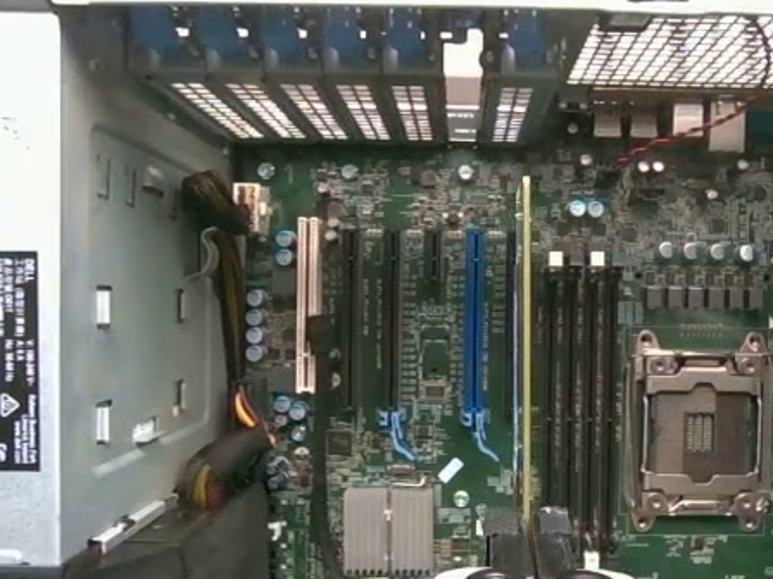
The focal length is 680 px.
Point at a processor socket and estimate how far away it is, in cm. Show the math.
Position in the image: (699, 409)
Endpoints: (699, 352), (699, 516)
Span in pixels = 516 - 352 = 164 px
Physical span: about 8.3 cm
Distance from the camera = focal length * physical span / span in pixels = 680 * 8.3 / 164 = 34.4 cm
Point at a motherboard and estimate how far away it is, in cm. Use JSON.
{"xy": [677, 293], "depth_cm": 33.8}
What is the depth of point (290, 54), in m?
0.231
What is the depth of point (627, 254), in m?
0.346
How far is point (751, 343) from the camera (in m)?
0.347
